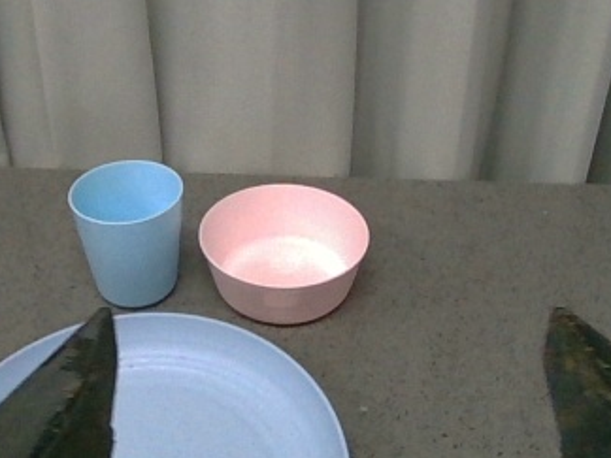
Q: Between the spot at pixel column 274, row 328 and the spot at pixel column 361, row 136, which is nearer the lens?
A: The spot at pixel column 274, row 328
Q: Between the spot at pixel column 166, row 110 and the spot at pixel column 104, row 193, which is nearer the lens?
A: The spot at pixel column 104, row 193
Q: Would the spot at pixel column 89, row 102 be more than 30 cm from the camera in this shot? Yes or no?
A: Yes
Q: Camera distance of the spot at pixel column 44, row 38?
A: 59.0 cm
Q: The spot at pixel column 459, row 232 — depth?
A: 61.7 cm
